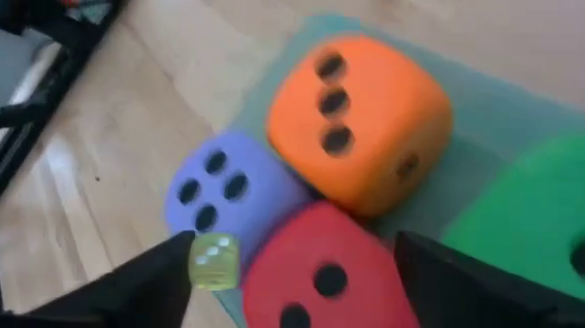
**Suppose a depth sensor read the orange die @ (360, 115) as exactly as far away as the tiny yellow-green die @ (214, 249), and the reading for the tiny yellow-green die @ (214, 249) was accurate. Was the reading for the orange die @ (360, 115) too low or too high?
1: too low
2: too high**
1

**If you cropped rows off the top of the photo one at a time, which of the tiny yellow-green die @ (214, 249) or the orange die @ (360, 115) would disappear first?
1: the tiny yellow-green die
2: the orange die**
2

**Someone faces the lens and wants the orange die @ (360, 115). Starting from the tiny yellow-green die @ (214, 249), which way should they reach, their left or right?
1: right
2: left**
2

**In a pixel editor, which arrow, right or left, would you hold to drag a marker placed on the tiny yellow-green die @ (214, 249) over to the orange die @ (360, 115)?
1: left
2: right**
2

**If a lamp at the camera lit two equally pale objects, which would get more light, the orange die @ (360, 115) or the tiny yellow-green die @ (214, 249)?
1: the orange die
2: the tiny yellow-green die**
2

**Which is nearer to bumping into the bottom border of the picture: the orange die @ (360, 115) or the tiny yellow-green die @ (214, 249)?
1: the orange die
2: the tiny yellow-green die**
2

